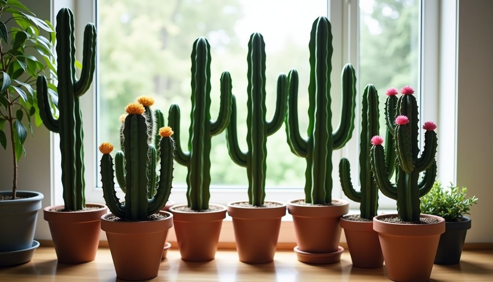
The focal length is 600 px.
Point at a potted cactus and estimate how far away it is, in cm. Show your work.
Pixel: (70, 146)
Opposite edges: (66, 8), (74, 263)
Size in the image = sqrt((74 - 66)^2 + (263 - 8)^2) = 255 px
Actual size ≈ 67.9 cm
Distance from the camera = focal length * actual size / size in the image = 600 * 67.9 / 255 = 159.8 cm
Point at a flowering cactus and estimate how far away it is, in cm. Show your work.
Pixel: (406, 157)
Opposite edges: (406, 86), (406, 220)
Size in the image = 220 - 86 = 134 px
Actual size ≈ 32.5 cm
Distance from the camera = focal length * actual size / size in the image = 600 * 32.5 / 134 = 145.5 cm
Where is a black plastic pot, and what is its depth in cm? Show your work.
Pixel: (452, 242)
Opposite edges: (442, 263), (464, 216)
Size in the image = sqrt((464 - 442)^2 + (263 - 216)^2) = 52 px
Actual size ≈ 13.6 cm
Distance from the camera = focal length * actual size / size in the image = 600 * 13.6 / 52 = 156.9 cm
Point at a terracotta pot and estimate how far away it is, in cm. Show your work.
Pixel: (256, 230)
Opposite edges: (256, 207), (256, 263)
Size in the image = 263 - 207 = 56 px
Actual size ≈ 14.7 cm
Distance from the camera = focal length * actual size / size in the image = 600 * 14.7 / 56 = 157.5 cm
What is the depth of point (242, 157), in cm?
164.3
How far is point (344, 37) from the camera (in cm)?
183.5
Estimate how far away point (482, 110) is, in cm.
169.1
